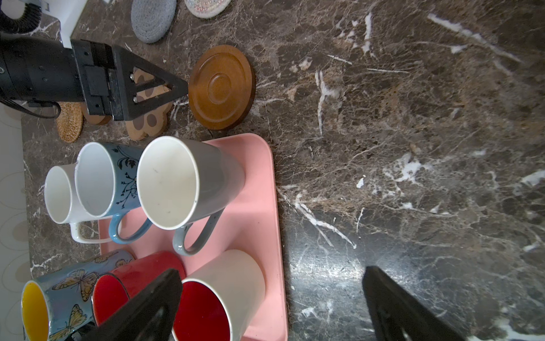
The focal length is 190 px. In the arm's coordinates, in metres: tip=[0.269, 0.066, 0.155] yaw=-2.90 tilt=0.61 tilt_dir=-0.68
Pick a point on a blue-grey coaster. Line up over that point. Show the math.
Blue-grey coaster: pixel (152, 13)
Spot straight below the gripper: (317, 214)
Error right in the image: about -0.273 m
Error up in the image: about 0.298 m
Image right, in the arm's axes = (cos(yaw), sin(yaw)) = (cos(-2.90), sin(-2.90)) = (-0.971, -0.239)
Image up, in the arm's axes = (-sin(yaw), cos(yaw)) = (0.239, -0.971)
Move = error right * image right + error up * image up = -0.273 * (-0.971, -0.239) + 0.298 * (0.239, -0.971) = (0.336, -0.224) m
Goal = tip + move = (0.269, 0.066) + (0.336, -0.224) = (0.605, -0.158) m
Length of the move = sqrt(0.336^2 + (-0.224)^2) = 0.404 m
Lined up already (within 0.02 m)? 0.404 >= 0.02, so no
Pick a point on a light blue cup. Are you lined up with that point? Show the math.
Light blue cup: pixel (105, 187)
Spot straight below the gripper: (317, 214)
Error right in the image: about -0.264 m
Error up in the image: about 0.029 m
Image right, in the arm's axes = (cos(yaw), sin(yaw)) = (cos(-2.90), sin(-2.90)) = (-0.971, -0.239)
Image up, in the arm's axes = (-sin(yaw), cos(yaw)) = (0.239, -0.971)
Move = error right * image right + error up * image up = -0.264 * (-0.971, -0.239) + 0.029 * (0.239, -0.971) = (0.263, 0.035) m
Goal = tip + move = (0.269, 0.066) + (0.263, 0.035) = (0.532, 0.101) m
Length of the move = sqrt(0.263^2 + 0.035^2) = 0.265 m
Lined up (within 0.02 m)? 0.265 >= 0.02, so no
